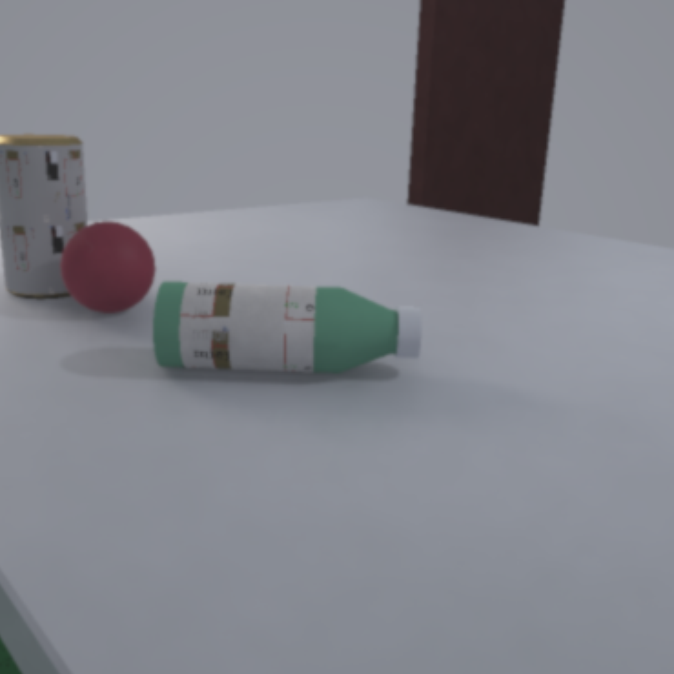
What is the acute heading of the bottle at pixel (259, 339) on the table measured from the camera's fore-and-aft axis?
89°
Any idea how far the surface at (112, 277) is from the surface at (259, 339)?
151 mm
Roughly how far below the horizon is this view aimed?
18°
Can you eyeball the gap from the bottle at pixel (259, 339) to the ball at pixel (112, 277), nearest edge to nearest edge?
71 mm
